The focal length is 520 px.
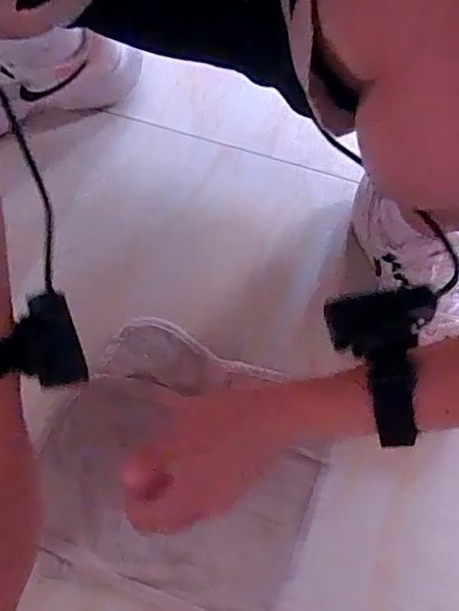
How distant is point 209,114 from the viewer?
722mm

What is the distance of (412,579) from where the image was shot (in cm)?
47.1

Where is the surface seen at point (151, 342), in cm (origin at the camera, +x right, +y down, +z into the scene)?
(-8.5, 4.2, 57.3)

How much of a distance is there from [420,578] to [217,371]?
286 millimetres

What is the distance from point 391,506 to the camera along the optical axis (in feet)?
1.632

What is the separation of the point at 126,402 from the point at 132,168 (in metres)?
0.317

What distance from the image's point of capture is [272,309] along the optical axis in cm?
58.9

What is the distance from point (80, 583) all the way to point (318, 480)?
247 mm

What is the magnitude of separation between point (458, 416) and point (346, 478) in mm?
225

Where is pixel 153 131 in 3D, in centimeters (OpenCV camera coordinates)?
(-10.0, -22.5, 72.7)

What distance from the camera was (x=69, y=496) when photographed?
50.2 cm

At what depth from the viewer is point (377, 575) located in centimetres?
47.3

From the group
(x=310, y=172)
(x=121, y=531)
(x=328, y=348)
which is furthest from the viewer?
(x=310, y=172)

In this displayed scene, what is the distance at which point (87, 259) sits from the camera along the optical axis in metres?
0.616

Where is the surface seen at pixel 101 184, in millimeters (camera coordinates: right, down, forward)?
(-160, -148, 684)

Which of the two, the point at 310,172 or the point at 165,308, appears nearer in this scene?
the point at 165,308

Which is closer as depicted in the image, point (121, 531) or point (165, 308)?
point (121, 531)

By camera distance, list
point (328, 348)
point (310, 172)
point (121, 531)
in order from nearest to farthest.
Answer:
point (121, 531) → point (328, 348) → point (310, 172)

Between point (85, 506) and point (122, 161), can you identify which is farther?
point (122, 161)

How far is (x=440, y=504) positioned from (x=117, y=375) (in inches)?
14.05

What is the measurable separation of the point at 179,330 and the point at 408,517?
309 millimetres

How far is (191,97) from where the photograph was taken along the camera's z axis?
0.730 m

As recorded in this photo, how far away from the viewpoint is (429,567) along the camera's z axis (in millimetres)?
474
